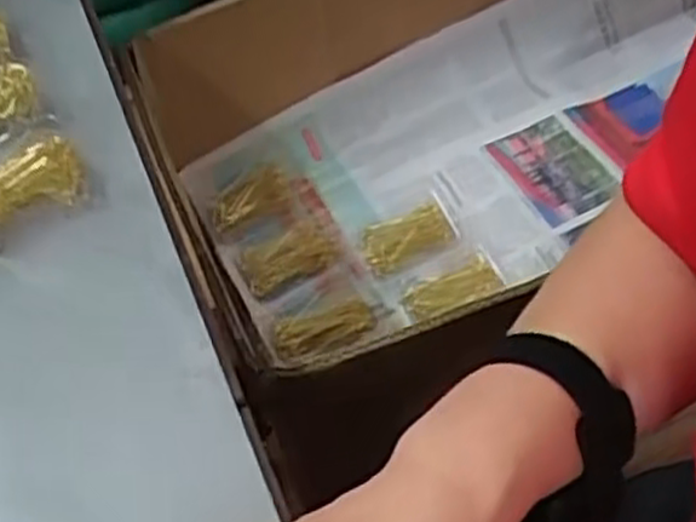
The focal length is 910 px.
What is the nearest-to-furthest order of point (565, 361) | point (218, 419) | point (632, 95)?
point (565, 361), point (218, 419), point (632, 95)

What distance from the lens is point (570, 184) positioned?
0.729 m

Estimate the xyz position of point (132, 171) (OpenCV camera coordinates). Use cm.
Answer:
(-11.6, -4.8, 49.6)

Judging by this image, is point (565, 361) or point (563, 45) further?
point (563, 45)

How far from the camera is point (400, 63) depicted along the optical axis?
0.765 m

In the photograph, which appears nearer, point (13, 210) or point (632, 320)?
point (632, 320)

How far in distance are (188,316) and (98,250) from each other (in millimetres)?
68

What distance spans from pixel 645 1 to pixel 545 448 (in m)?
0.615

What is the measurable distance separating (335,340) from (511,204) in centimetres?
18.3

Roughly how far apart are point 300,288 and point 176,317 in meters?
0.289

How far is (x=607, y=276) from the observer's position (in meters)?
0.388

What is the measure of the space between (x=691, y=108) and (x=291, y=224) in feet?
1.463

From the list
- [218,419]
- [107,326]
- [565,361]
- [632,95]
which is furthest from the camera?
[632,95]

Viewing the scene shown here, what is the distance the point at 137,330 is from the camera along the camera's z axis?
17.02 inches

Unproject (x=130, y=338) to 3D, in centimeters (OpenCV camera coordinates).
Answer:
(-10.1, 3.6, 43.1)

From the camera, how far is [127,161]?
19.66 inches

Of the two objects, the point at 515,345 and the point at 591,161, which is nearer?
the point at 515,345

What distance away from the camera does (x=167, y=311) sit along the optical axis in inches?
17.04

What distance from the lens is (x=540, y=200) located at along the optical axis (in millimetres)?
733

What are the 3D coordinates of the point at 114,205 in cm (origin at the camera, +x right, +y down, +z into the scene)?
(-12.1, -2.9, 47.8)

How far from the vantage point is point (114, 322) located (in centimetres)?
43.7

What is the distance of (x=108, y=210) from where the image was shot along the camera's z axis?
1.557 feet

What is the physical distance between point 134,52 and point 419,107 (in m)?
0.239
